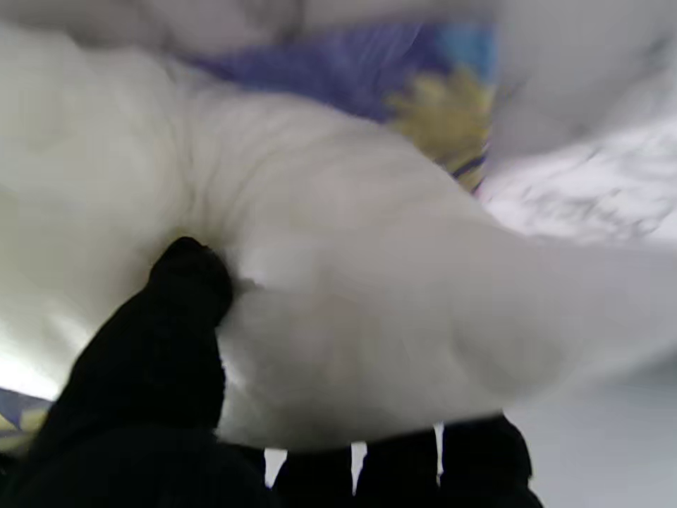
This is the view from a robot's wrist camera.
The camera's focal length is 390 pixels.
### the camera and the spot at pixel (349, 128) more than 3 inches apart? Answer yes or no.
yes

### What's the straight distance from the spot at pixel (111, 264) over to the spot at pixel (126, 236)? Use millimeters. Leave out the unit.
10

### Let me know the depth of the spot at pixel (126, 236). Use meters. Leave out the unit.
0.11

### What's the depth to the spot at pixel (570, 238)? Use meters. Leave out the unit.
0.24

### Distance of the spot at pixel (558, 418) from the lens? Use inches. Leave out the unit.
16

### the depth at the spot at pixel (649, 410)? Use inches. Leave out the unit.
15

